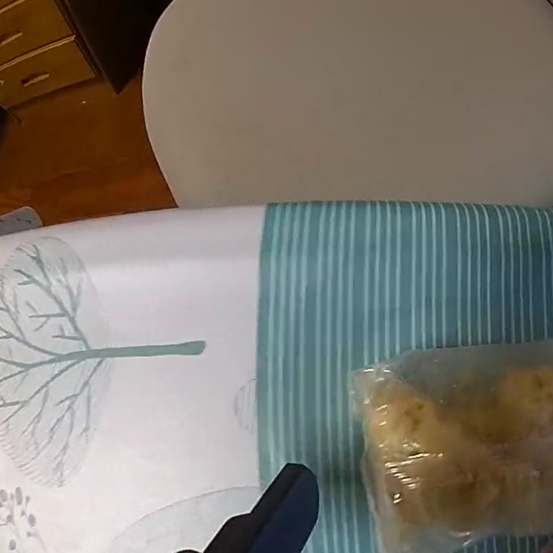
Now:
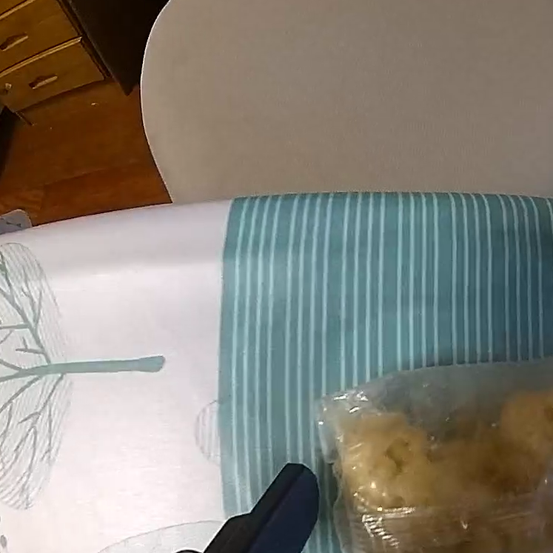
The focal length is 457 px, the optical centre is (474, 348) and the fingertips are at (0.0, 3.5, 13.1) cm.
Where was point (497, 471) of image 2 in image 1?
[495, 426]
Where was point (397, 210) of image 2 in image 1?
[410, 217]
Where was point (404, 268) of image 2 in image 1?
[417, 266]
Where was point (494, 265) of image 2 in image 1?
[492, 265]
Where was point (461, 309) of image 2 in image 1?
[465, 300]
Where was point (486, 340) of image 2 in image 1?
[485, 326]
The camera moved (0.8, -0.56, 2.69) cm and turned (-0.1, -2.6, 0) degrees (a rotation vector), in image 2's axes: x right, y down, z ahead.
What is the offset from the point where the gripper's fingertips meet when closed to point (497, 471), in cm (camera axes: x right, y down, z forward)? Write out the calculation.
Same point in image 1: (495, 426)
Lens distortion: small
Without the rotation = (495, 426) rotated by (0.1, 2.6, 0) degrees = (516, 425)
Parallax in y = 425 - 471 = -46 px
Pixels from centre = 425 - 348 = 77 px
Depth = (focal length * move down - pixels from centre * move ahead) / parallax = (457 * (-0.56) - 77 * 2.69) / (-46) = (-255.92 - 207.13) / (-46) = -463.05 / (-46) = 10.1 cm
Right of the camera = (x - centre x) * depth / focal length = (497 - 474) * 10.1 / 457 = 0.5 cm
Down from the camera = (y - centre y) * depth / focal length = (471 - 348) * 10.1 / 457 = 2.7 cm
Offset = (right, down, depth) - fingertips = (0.5, 2.7, 10.1) - (0.0, 3.5, 13.1) = (0.5, -0.8, -3.0) cm
Is that point where the fingertips would close? maybe
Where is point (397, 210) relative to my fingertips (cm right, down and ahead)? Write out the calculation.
Same point in image 1: (410, 217)
Lens distortion: small
Without the rotation = (410, 217) rotated by (0.1, 2.6, 0) degrees = (431, 217)
Parallax in x = 431 - 397 = 34 px
Pixels from centre = 431 - 474 = -43 px
Depth = (focal length * move right - pixels from centre * move ahead) / parallax = (457 * 0.8 - (-43) * 2.69) / 34 = (365.6 - (-115.67)) / 34 = 481.27 / 34 = 14.2 cm
Right of the camera ~ -2.5 cm
Down from the camera ~ -4.5 cm
Offset = (right, down, depth) - fingertips = (-2.5, -4.5, 14.2) - (0.0, 3.5, 13.1) = (-2.5, -8.0, 1.1) cm
Is that point where the fingertips would close? no
